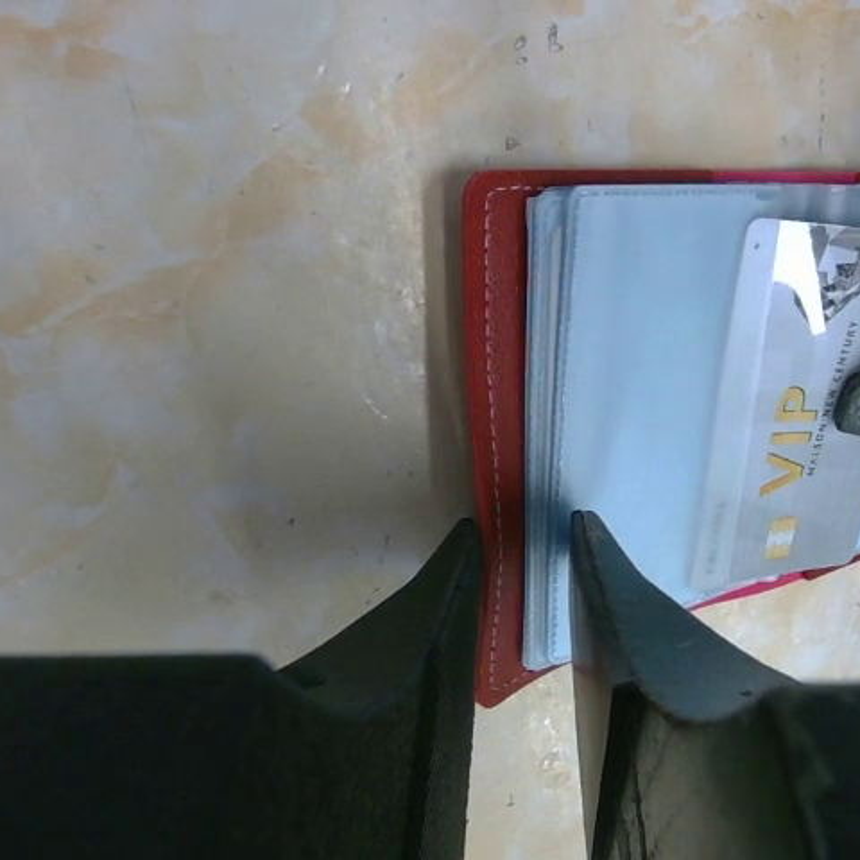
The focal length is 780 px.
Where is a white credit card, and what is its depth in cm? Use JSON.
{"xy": [846, 287], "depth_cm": 17.4}
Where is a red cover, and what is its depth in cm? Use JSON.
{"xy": [497, 192], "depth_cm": 12.9}
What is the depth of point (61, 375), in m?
0.109
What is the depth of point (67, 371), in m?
0.109
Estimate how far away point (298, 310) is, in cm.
12.4
